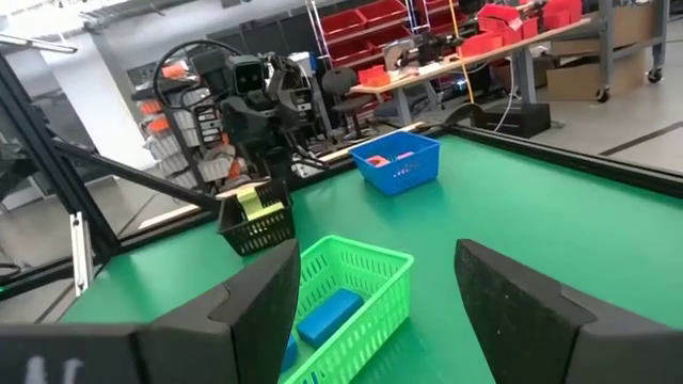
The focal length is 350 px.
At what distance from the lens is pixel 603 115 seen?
2.342 meters

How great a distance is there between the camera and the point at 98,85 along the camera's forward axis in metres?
3.600

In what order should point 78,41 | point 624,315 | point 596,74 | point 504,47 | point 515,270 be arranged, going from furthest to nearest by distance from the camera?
1. point 78,41
2. point 596,74
3. point 504,47
4. point 515,270
5. point 624,315

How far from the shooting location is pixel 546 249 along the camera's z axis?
0.325 m

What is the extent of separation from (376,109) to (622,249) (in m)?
2.707

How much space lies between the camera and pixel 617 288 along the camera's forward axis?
0.260 meters

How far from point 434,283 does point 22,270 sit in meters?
0.780

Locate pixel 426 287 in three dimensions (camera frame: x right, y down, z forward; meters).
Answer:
(0.079, 0.090, 0.329)

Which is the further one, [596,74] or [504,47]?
[596,74]

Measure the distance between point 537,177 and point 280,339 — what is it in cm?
46.7

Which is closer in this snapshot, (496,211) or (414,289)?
(414,289)

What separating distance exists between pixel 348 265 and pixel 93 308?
0.397 metres

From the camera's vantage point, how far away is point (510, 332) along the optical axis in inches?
2.97

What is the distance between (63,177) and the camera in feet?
1.909

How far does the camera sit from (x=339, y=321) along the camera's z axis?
28.9cm

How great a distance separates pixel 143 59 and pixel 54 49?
0.782 meters

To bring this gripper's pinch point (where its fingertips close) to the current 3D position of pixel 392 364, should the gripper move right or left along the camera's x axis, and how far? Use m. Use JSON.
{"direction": "right", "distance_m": 0.026}

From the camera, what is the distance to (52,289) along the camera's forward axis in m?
0.632

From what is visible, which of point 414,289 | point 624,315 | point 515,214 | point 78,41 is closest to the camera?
point 624,315

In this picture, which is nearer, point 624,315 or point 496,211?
point 624,315

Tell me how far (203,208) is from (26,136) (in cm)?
29.9

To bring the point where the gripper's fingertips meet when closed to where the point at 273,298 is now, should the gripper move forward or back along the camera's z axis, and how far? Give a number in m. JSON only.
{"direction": "back", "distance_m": 0.031}

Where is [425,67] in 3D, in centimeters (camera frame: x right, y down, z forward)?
(49.3, -75.8, 207.0)

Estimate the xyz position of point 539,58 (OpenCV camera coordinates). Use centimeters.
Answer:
(161.9, -111.8, 282.1)

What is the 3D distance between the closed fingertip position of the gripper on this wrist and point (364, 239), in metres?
0.334

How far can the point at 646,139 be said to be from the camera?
6.055 feet

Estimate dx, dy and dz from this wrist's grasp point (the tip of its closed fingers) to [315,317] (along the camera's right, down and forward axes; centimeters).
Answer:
(-3.5, 8.8, 18.8)
